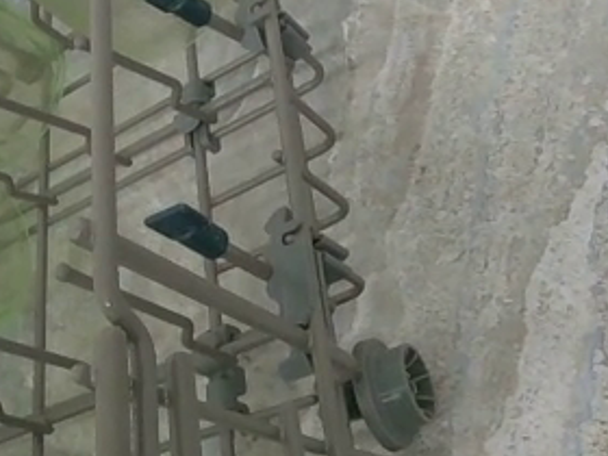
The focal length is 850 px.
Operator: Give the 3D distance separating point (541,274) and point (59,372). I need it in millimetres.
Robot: Looks like 221 millimetres.
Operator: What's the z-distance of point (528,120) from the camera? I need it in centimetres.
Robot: 30.5 centimetres or so.
